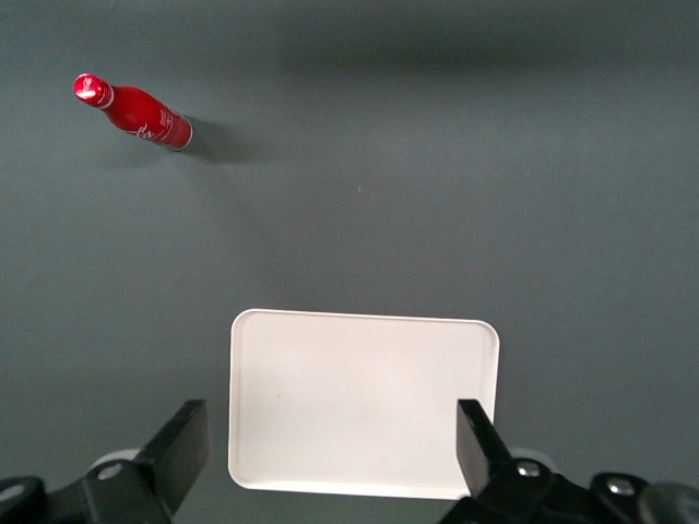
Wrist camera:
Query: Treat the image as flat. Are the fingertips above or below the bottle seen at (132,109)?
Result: below
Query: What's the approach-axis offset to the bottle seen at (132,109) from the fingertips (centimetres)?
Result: about 31.5 cm
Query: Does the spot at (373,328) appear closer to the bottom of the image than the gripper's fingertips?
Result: no
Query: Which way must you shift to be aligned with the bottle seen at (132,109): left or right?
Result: left
